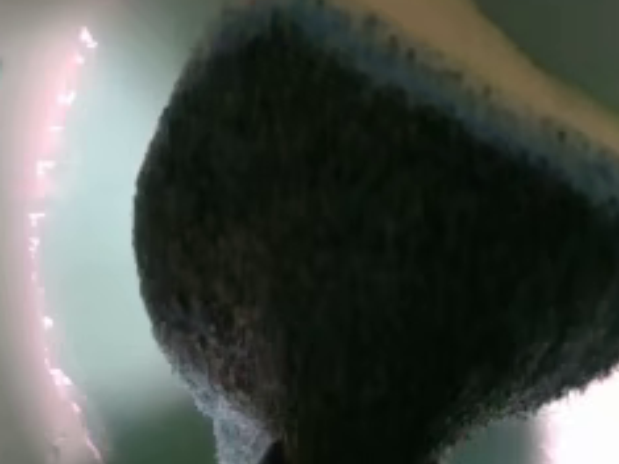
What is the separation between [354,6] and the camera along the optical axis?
0.076 meters

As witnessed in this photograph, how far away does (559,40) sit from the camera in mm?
101

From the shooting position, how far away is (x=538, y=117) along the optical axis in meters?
0.077

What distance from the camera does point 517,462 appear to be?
0.418 feet

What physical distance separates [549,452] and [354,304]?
0.206 ft

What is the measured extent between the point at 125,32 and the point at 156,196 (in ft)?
0.092

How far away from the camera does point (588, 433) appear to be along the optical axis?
12.4 centimetres

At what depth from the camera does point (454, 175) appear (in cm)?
7.6

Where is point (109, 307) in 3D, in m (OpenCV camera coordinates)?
(-0.028, 0.010, 0.120)

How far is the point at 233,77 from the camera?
3.10 inches

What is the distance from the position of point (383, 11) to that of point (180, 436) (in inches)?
2.84

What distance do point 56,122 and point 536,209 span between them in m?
0.063

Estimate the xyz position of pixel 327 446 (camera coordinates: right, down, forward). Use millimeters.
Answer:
(2, 20, 81)

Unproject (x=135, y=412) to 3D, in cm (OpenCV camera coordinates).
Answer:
(-2.5, 2.6, 12.5)

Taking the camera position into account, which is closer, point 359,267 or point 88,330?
point 359,267

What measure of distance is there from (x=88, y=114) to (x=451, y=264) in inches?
2.15

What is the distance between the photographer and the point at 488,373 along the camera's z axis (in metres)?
0.080

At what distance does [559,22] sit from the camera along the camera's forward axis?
3.93 inches
